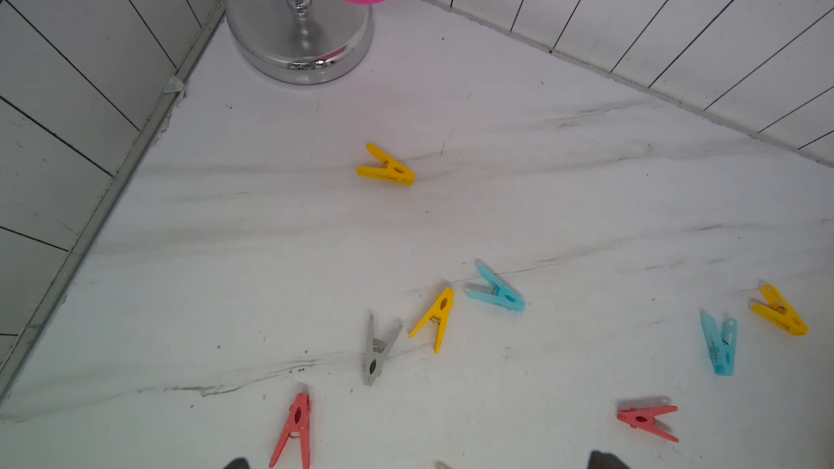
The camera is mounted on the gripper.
Reading the picture downward from its upper edge, which comes last, the yellow clip at (395, 172) or the red clothespin at (297, 425)?
A. the yellow clip
B. the red clothespin
-> B
If the items were listed from top to bottom as they appear in the image, would the yellow clip at (395, 172) come after the red clothespin at (297, 425)?
A. yes
B. no
-> B
